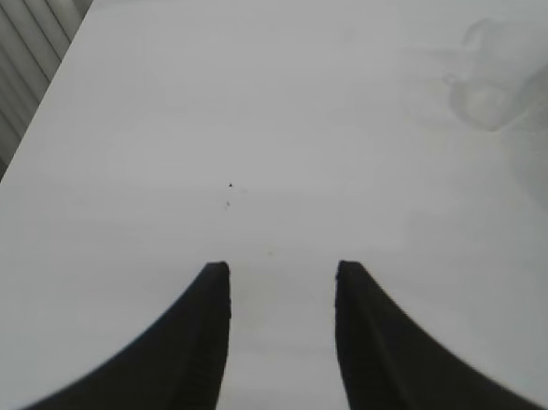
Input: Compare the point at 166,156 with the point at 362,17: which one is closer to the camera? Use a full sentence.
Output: Checking the point at 166,156 against the point at 362,17, the one with less depth is the point at 166,156.
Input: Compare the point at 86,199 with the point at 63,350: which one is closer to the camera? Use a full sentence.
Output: Checking the point at 86,199 against the point at 63,350, the one with less depth is the point at 63,350.
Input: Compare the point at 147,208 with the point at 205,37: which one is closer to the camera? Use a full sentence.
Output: Checking the point at 147,208 against the point at 205,37, the one with less depth is the point at 147,208.
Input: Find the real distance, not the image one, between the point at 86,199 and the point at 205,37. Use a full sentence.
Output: The distance from the point at 86,199 to the point at 205,37 is 236 mm.
